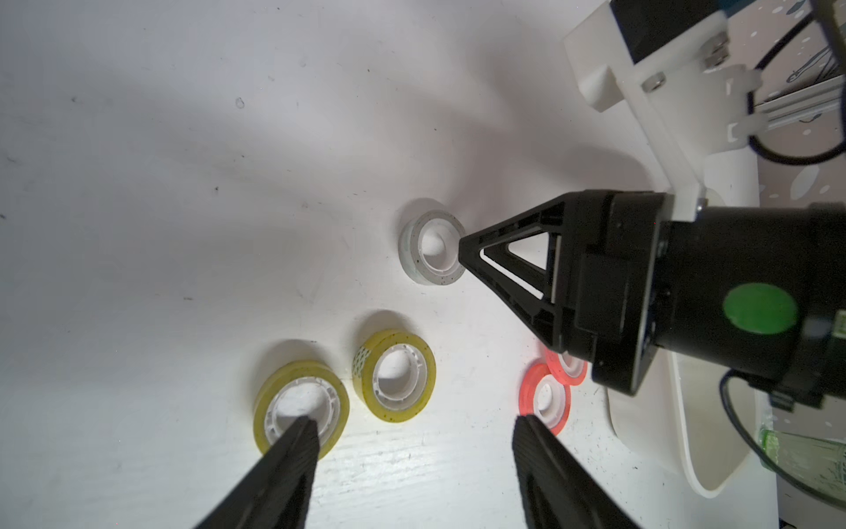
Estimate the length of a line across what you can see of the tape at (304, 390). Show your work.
Physical size: about 4.5 cm
Opposite edges: (255, 404), (348, 411)
Size in pixels = sqrt((348 - 255)^2 + (411 - 404)^2) = 93 px
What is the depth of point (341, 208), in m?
0.182
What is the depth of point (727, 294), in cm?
9.2
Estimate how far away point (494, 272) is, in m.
0.149
